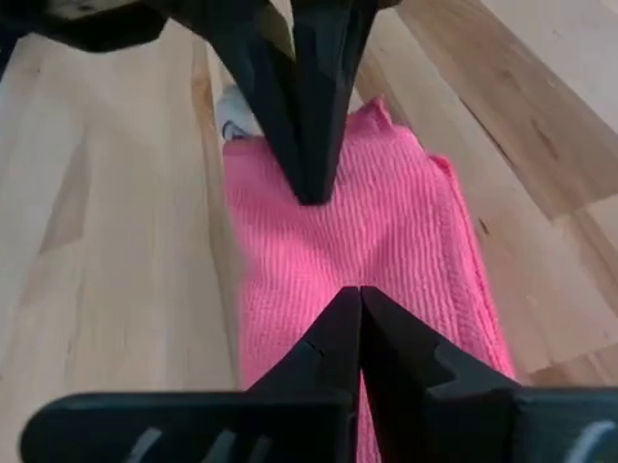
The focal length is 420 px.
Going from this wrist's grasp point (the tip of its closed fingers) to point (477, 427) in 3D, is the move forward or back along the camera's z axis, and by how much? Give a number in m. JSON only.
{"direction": "back", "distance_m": 0.066}

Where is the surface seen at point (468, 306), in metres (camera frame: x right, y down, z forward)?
(0.053, 0.025, 0.137)

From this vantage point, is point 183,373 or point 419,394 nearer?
point 419,394

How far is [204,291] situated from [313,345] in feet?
0.436

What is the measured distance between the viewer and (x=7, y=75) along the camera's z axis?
428 mm

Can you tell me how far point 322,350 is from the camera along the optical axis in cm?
6.9

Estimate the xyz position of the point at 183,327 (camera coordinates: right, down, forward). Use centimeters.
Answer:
(-5.6, 4.3, 18.8)

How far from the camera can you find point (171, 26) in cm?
36.1

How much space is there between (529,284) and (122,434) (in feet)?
0.477

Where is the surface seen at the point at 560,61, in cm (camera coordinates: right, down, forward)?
(12.2, -8.3, 19.6)

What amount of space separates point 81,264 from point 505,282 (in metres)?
0.215

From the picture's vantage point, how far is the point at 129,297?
20.9 cm

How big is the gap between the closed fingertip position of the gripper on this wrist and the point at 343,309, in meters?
0.022

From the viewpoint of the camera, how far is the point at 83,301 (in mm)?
218

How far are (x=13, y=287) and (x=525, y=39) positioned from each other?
0.314 m

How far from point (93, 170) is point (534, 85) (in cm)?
26.7

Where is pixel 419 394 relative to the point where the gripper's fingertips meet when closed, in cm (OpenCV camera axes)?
(0.1, 0.4, -5.0)

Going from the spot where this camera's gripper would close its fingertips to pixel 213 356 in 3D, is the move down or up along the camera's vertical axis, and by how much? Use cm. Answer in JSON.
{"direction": "down", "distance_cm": 3.4}

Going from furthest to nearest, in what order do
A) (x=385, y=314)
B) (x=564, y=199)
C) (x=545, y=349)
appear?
1. (x=564, y=199)
2. (x=545, y=349)
3. (x=385, y=314)

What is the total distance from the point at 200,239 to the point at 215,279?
0.028 meters

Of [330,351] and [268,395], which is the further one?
[330,351]

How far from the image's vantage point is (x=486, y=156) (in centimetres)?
18.1

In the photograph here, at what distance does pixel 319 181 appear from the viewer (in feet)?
0.460

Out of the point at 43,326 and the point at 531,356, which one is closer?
the point at 531,356

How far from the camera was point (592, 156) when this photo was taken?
0.164m

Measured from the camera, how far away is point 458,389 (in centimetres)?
5.6

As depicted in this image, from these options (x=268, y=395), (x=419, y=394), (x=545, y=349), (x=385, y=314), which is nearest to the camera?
(x=268, y=395)
